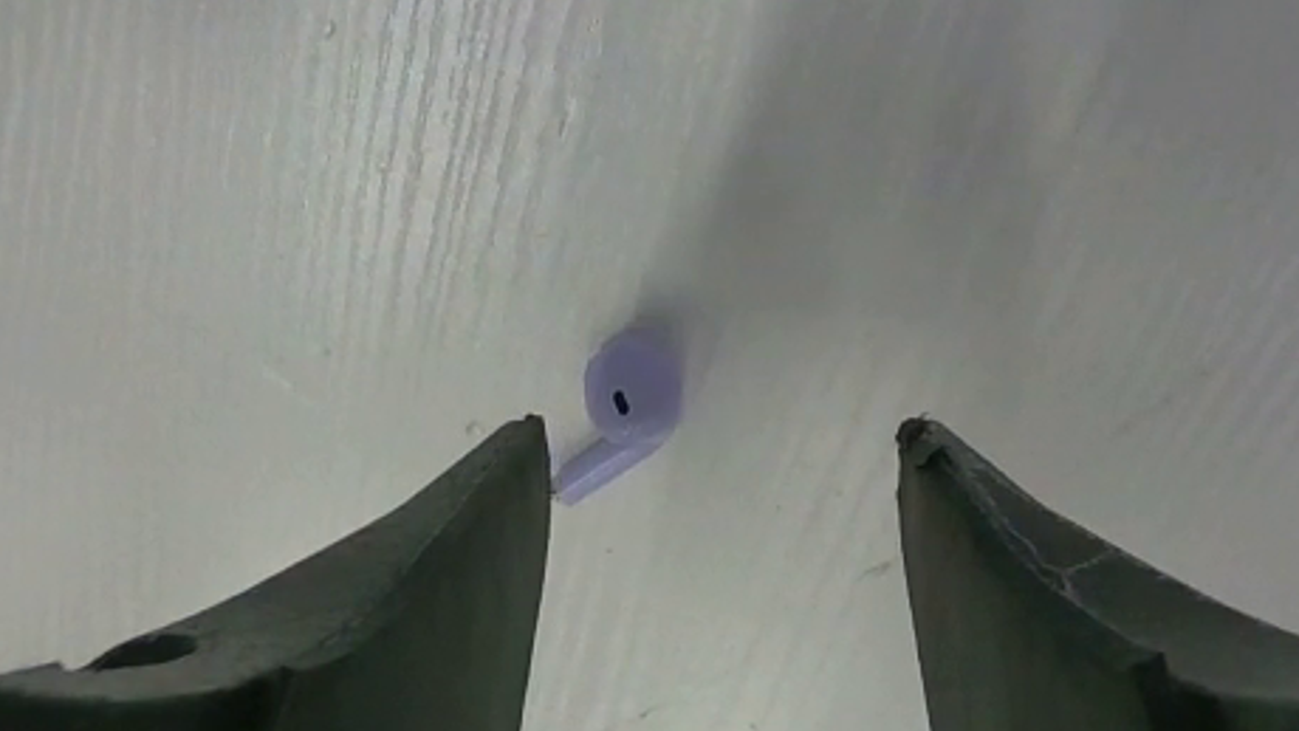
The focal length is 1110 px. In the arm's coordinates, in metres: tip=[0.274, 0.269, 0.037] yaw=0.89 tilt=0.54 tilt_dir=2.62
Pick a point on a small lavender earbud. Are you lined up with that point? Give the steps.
Small lavender earbud: pixel (633, 371)
Where the gripper would land: (739, 364)
Gap right in the image ≈ -0.015 m
Gap up in the image ≈ 0.002 m
Image right, in the arm's axes = (cos(yaw), sin(yaw)) = (cos(0.89), sin(0.89)) = (0.629, 0.777)
Image up, in the arm's axes = (-sin(yaw), cos(yaw)) = (-0.777, 0.629)
Move = gap right × image right + gap up × image up = -0.015 × (0.629, 0.777) + 0.002 × (-0.777, 0.629) = (-0.011, -0.010) m
New position = tip + move = (0.274, 0.269) + (-0.011, -0.010) = (0.263, 0.259) m
Length of the move = √((-0.011)² + (-0.010)²) = 0.015 m
Lined up (within 0.02 m)? 0.015 < 0.02, so yes
